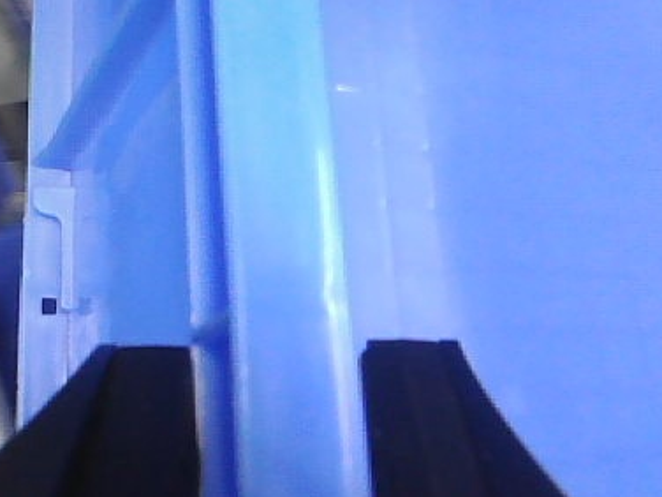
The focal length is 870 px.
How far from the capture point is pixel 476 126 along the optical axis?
1.051 feet

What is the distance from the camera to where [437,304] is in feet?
0.98

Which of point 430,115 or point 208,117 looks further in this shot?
point 430,115

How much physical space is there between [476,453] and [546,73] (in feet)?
0.90

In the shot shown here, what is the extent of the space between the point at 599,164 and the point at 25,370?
22.4 cm

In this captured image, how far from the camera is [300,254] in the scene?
10.9cm

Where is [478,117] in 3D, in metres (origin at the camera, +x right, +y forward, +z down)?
(0.054, 0.322, -0.048)

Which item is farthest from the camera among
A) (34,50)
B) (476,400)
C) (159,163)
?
(34,50)

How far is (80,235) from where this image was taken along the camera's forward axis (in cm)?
23.7

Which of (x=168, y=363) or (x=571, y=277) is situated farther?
(x=571, y=277)

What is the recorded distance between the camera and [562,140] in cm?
33.7

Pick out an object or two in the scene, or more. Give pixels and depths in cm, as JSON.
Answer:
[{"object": "blue bin", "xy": [266, 111], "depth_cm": 11.1}]

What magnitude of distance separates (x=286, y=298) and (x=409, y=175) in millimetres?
203

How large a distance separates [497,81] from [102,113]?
16.9 cm

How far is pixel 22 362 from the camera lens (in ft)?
0.77

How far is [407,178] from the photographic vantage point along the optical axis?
0.31 m

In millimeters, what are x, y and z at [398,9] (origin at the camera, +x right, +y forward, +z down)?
(26, 319, -89)

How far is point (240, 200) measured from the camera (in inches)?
4.28
